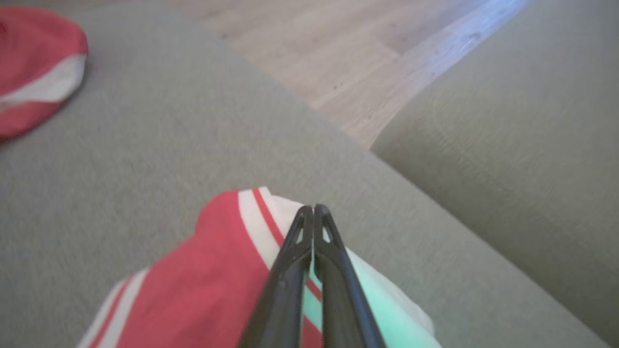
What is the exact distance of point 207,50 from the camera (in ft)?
0.939

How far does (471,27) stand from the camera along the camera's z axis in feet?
3.429

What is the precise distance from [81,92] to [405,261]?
33.8cm

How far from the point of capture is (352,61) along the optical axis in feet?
2.877

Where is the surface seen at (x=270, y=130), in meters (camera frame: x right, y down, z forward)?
(-0.037, -0.059, 0.224)

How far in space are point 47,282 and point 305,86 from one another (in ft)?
2.625

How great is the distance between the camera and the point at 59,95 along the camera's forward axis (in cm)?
20.6

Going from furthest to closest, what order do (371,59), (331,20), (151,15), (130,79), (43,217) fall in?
(331,20)
(371,59)
(151,15)
(130,79)
(43,217)

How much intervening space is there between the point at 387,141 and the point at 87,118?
1.148 ft

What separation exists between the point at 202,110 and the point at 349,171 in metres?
0.151

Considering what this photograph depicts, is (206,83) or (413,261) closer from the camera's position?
(413,261)

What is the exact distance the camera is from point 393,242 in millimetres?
178

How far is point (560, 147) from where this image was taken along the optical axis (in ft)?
0.842

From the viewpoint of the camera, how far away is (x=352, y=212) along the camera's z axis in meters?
0.186

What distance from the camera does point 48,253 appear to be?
0.150 m

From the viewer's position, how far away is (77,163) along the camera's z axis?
18.6 cm

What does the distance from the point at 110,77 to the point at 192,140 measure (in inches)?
5.32

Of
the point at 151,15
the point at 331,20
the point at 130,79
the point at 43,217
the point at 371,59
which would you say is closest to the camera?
the point at 43,217

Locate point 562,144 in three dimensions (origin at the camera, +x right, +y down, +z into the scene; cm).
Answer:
(28.6, -5.5, 25.8)

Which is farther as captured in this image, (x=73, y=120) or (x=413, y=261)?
(x=73, y=120)

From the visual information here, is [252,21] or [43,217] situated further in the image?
[252,21]

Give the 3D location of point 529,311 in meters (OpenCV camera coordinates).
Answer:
(0.158, 0.085, 0.164)

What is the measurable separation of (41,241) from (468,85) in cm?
47.1
